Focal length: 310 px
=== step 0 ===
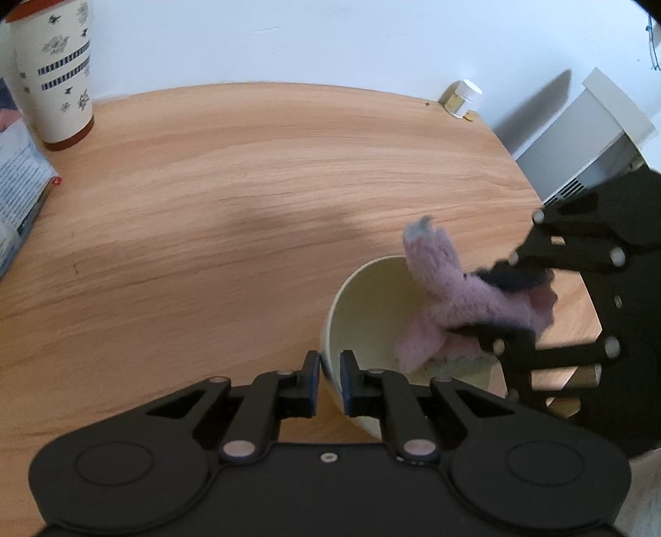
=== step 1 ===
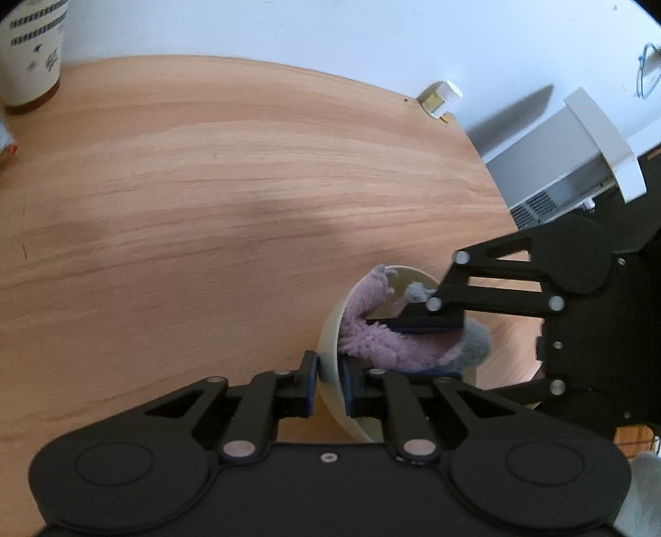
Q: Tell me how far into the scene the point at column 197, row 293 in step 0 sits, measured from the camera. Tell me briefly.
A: Estimated at 19.4 centimeters.
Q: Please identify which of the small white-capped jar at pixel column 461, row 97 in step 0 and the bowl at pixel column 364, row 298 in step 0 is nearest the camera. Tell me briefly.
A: Going with the bowl.
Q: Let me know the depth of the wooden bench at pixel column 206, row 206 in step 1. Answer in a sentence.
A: It's roughly 19.8 centimeters from the lens.
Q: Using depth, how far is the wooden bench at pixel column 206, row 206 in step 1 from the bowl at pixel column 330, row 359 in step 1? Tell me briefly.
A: Close to 14.0 centimeters.
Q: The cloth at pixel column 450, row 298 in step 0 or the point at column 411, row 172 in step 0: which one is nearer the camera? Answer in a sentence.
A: I'd say the cloth at pixel column 450, row 298 in step 0.
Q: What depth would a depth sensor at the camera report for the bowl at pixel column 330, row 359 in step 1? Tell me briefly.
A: Maybe 12.8 centimeters.
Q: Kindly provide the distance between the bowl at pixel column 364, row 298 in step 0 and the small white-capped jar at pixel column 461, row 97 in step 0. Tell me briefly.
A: Estimated: 44.0 centimeters.
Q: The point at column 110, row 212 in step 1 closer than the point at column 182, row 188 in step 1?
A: yes
